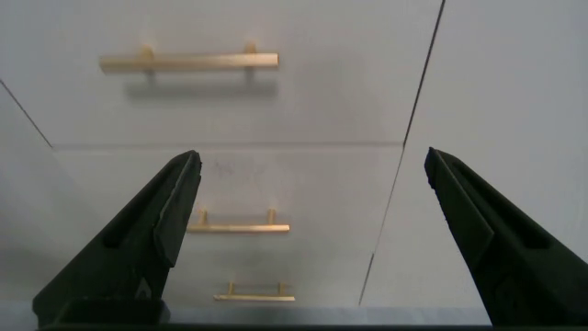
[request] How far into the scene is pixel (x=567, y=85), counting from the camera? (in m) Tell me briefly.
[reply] The camera is separated from pixel (x=567, y=85) by 0.312 m.
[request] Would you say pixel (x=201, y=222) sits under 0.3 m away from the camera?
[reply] No
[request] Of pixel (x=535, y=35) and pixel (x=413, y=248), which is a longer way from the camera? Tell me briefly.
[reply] Measured from the camera, the farther of pixel (x=535, y=35) and pixel (x=413, y=248) is pixel (x=413, y=248).
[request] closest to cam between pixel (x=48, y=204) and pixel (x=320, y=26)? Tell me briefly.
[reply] Between pixel (x=48, y=204) and pixel (x=320, y=26), the one closer to the camera is pixel (x=320, y=26).
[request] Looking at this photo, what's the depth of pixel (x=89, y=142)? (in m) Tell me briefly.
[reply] The z-distance from the camera to pixel (x=89, y=142) is 0.349 m.
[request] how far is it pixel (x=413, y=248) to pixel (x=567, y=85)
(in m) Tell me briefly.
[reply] Measured in 3D, the distance from pixel (x=413, y=248) to pixel (x=567, y=85) is 0.325 m.
